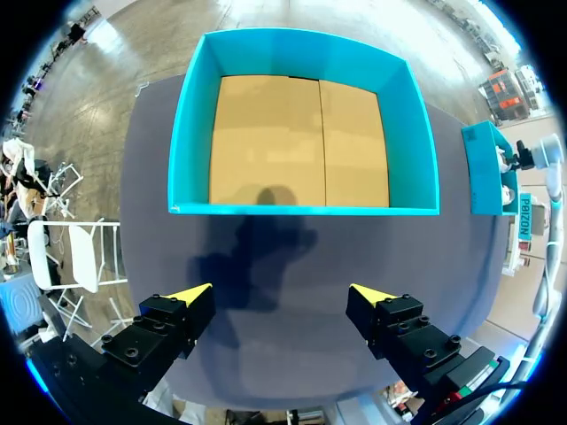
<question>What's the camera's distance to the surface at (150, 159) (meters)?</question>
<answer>0.309</answer>
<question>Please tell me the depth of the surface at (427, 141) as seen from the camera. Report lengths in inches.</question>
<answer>8.5</answer>
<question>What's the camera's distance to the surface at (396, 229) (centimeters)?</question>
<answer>35.6</answer>
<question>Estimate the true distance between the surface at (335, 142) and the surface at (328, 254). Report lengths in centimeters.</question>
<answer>21.8</answer>
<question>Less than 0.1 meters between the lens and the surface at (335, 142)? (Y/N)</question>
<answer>N</answer>
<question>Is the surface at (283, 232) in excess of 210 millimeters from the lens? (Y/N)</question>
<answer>Y</answer>
